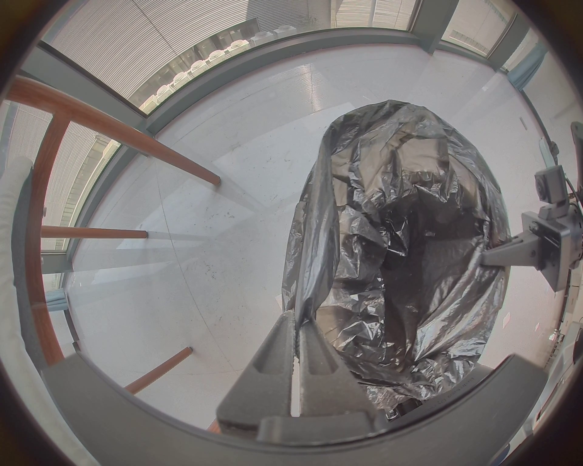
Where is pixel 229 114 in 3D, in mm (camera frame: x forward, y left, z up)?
(422, 204, 394)

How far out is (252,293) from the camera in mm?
386

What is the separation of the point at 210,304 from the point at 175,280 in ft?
0.47

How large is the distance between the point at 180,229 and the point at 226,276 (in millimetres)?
210

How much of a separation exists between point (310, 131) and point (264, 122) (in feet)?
0.47

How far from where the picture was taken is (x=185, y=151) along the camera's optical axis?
43.3 cm

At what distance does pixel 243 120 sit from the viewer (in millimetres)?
415

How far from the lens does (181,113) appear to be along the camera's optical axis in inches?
17.65

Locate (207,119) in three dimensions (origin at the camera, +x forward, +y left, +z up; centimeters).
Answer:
(43.1, 28.8, 39.4)

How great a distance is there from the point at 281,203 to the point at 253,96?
0.40 m

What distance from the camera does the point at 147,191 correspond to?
17.55 inches

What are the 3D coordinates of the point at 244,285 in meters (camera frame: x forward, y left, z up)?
(0.390, 0.121, -0.133)

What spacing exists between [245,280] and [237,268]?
38 mm

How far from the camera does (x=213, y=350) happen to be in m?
0.39

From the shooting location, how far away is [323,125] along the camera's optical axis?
386mm

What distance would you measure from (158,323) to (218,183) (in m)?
0.55

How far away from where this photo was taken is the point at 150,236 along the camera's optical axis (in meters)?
0.43

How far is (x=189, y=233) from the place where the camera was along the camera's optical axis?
41.6 cm
